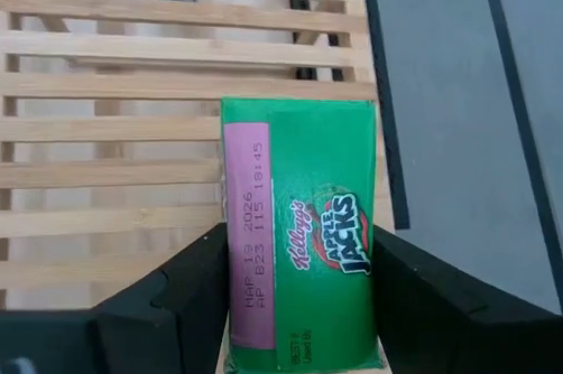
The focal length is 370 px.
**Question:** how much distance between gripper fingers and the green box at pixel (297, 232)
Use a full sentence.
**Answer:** The gap between the jaw tips and the green box at pixel (297, 232) is about 20 millimeters.

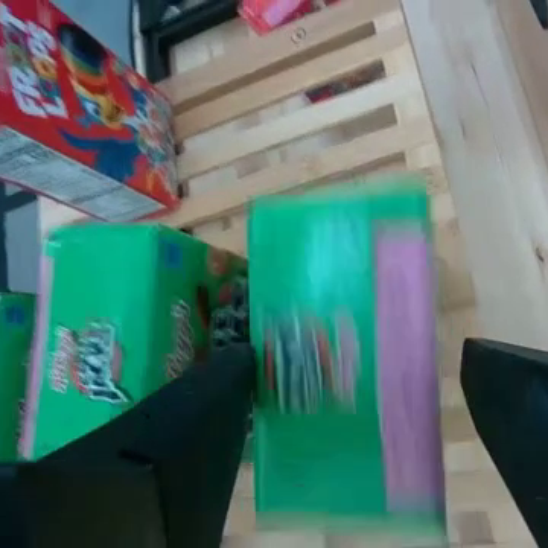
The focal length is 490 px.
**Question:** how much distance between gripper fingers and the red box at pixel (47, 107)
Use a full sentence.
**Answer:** The gap between the jaw tips and the red box at pixel (47, 107) is about 176 millimeters.

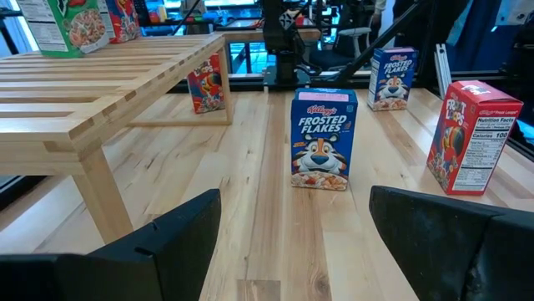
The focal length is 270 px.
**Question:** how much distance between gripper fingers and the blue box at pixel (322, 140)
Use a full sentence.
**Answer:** The gap between the jaw tips and the blue box at pixel (322, 140) is about 234 millimeters.

